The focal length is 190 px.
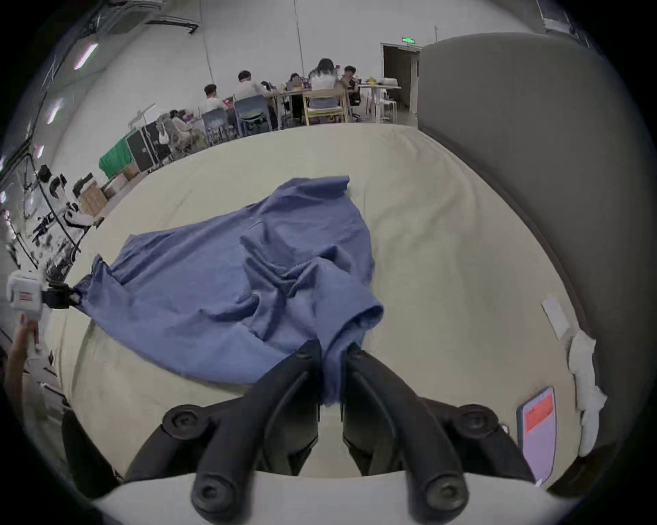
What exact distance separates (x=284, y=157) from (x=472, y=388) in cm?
74.4

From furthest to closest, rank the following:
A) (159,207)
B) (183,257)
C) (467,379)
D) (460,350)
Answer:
(159,207) → (183,257) → (460,350) → (467,379)

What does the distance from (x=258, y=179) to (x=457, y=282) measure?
1.739 feet

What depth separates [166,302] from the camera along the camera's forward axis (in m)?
0.19

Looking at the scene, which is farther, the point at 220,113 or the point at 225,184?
the point at 220,113

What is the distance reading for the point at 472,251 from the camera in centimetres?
27.3

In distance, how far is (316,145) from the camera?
653mm

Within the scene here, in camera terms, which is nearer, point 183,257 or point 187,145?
point 183,257

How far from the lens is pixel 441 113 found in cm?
57.9

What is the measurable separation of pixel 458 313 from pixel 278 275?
0.757 ft

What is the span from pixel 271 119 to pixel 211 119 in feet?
3.57

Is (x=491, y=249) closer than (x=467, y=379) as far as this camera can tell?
No

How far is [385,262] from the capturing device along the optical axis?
27.4 cm

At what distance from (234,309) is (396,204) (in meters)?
0.34

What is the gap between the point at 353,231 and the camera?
28.3cm

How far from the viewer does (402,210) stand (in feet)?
1.15

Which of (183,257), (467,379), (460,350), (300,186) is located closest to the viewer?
(467,379)

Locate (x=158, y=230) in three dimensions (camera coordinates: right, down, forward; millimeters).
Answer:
(-459, -87, 392)

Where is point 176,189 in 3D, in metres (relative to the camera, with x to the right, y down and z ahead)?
(-0.602, -0.292, 0.582)

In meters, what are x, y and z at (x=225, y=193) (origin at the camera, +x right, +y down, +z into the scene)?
(-0.281, -0.189, 0.467)

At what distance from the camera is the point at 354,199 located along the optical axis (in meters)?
0.38

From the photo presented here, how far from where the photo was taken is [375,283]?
0.834 ft

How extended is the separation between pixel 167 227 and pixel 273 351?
0.50 meters
